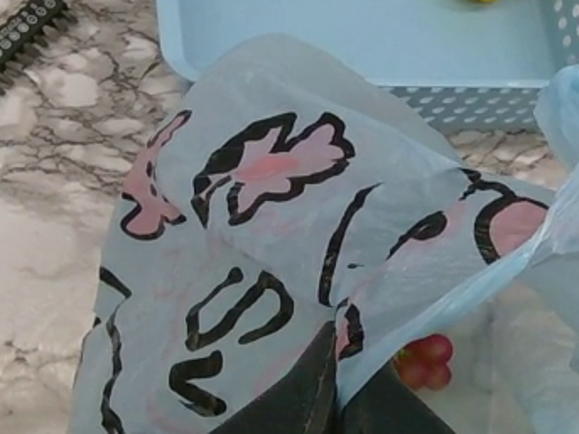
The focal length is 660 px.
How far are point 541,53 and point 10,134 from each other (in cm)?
35.8

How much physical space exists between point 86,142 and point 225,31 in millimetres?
110

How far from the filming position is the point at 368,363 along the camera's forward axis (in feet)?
0.358

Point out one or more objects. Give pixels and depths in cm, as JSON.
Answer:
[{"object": "small black strip", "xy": [7, 48], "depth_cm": 38.7}]

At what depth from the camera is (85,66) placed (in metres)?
0.404

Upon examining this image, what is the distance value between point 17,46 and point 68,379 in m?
0.184

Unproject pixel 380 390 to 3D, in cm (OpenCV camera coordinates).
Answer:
(1.4, 2.7, 9.9)

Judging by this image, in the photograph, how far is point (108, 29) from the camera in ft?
1.358

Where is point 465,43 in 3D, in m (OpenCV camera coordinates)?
(0.125, -0.124, 0.465)

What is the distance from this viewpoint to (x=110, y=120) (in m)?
0.398

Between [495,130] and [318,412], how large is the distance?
397 millimetres

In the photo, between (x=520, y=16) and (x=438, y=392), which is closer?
(x=438, y=392)

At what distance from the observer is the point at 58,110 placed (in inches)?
15.49

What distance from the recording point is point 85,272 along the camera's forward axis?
370 millimetres

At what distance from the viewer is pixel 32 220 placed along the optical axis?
1.225ft

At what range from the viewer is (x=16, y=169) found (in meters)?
0.379

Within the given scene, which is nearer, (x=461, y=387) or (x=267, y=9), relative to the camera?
(x=461, y=387)
